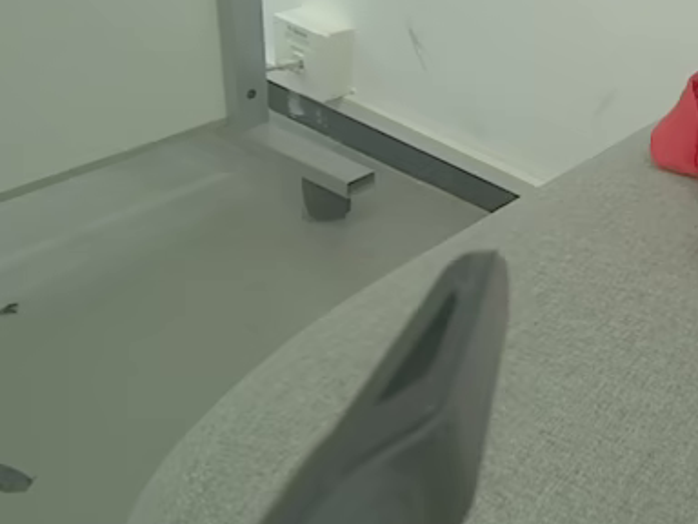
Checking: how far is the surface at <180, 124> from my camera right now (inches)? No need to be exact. 43
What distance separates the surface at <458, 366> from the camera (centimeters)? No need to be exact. 9
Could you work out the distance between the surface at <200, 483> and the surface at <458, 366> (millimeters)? 245
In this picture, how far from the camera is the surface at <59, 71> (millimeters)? 983
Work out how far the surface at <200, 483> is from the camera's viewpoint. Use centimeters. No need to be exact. 32
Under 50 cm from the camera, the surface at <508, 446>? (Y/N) Y
